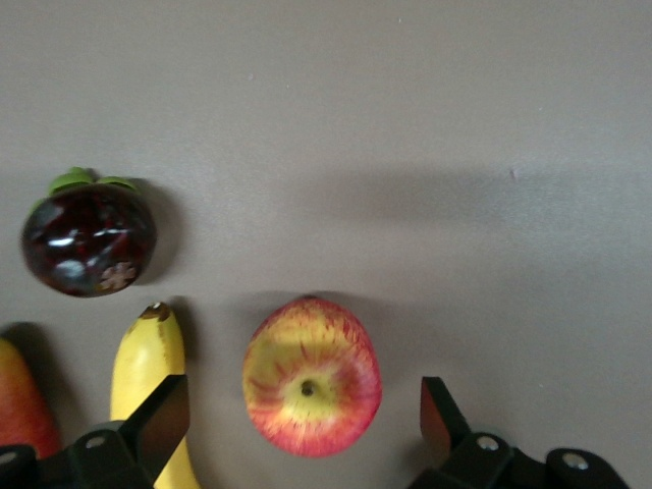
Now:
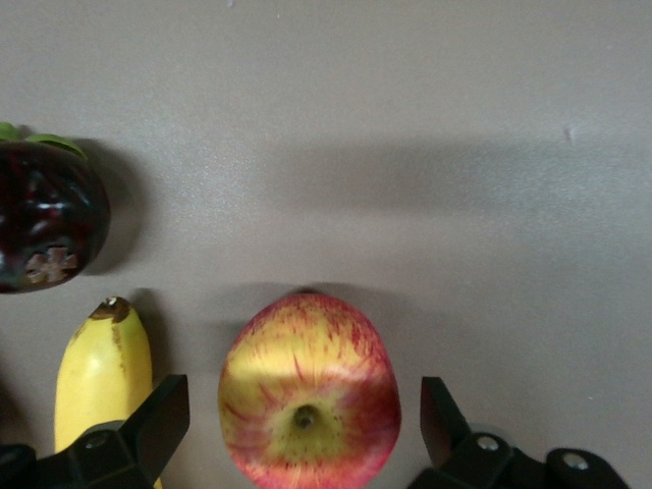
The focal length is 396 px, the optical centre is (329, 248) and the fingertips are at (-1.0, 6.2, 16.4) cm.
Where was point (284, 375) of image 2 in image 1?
[293, 356]
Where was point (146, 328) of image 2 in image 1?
[181, 327]
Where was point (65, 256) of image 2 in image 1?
[128, 268]
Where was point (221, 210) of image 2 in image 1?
[241, 233]
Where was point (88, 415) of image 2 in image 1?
[138, 393]
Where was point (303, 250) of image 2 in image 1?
[306, 264]
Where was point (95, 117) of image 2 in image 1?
[145, 162]
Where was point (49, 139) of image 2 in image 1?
[114, 180]
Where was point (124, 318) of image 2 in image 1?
[166, 318]
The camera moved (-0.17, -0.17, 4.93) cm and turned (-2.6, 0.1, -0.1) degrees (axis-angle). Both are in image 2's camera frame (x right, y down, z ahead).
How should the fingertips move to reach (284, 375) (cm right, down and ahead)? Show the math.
Same point in image 1: (293, 356)
Lens distortion: small
With the camera's turn undone = (293, 356) rotated by (2.6, -0.1, 0.1) degrees = (293, 337)
Shift in y = 337 - 375 = -38 px
Pixels from centre = 337 - 248 = 89 px
Depth = (focal length * move down - pixels from centre * move ahead) / shift = (396 * (-0.17) - 89 * 4.93) / (-38) = (-67.32 - 438.77) / (-38) = -506.09 / (-38) = 13.3 cm
Right of the camera = (x - centre x) * depth / focal length = (284 - 329) * 13.3 / 396 = -1.5 cm
Down from the camera = (y - centre y) * depth / focal length = (375 - 248) * 13.3 / 396 = 4.3 cm
From the fingertips = (right, down, depth) - fingertips = (-1.5, 4.3, 13.3) - (-1.0, 6.2, 16.4) = (-0.5, -1.9, -3.1) cm
Between the fingers? no
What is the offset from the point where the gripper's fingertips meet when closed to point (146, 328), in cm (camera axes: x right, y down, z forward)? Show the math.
Same point in image 1: (181, 327)
Lens distortion: small
With the camera's turn undone = (181, 327) rotated by (2.6, -0.1, 0.1) degrees = (181, 308)
Shift in x = 181 - 146 = 35 px
Pixels from centre = 181 - 329 = -148 px
Depth = (focal length * move right - pixels from centre * move ahead) / shift = (396 * (-0.17) - (-148) * 4.93) / 35 = (-67.32 - (-729.64)) / 35 = 662.32 / 35 = 18.9 cm
Right of the camera = (x - centre x) * depth / focal length = (146 - 329) * 18.9 / 396 = -8.7 cm
Down from the camera = (y - centre y) * depth / focal length = (328 - 248) * 18.9 / 396 = 3.8 cm
From the fingertips = (right, down, depth) - fingertips = (-8.7, 3.8, 18.9) - (-1.0, 6.2, 16.4) = (-7.7, -2.4, 2.5) cm
Between the fingers? no
